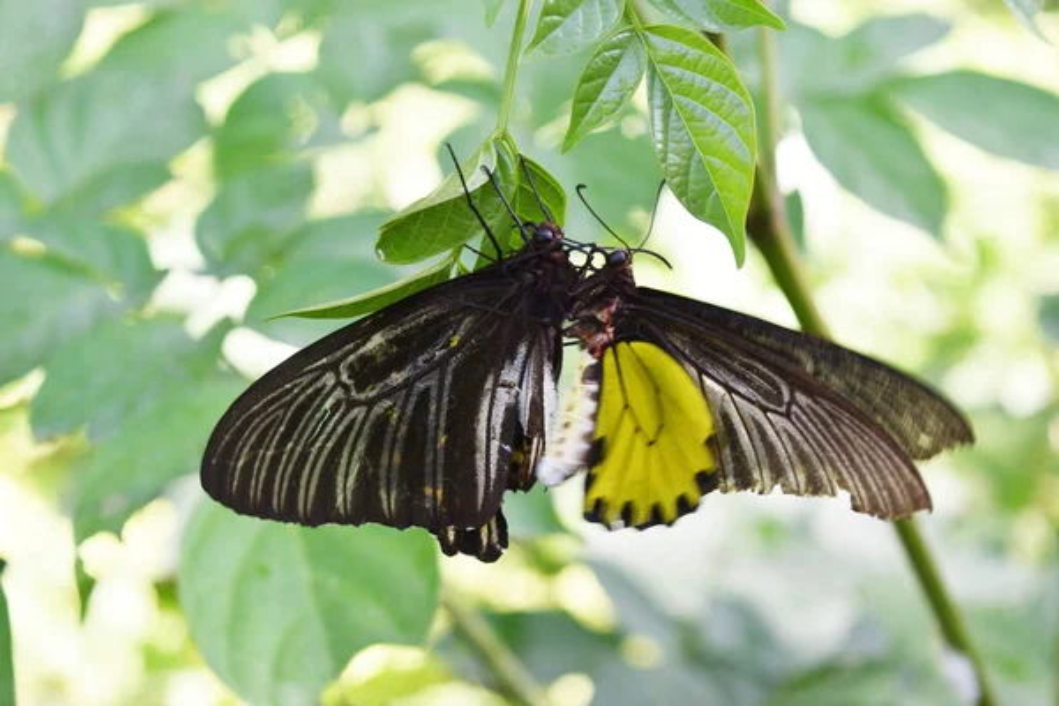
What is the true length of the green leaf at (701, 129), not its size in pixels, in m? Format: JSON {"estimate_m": 0.043}
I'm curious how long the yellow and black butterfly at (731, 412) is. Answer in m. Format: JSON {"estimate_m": 0.086}
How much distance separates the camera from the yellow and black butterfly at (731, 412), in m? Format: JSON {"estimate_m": 0.372}
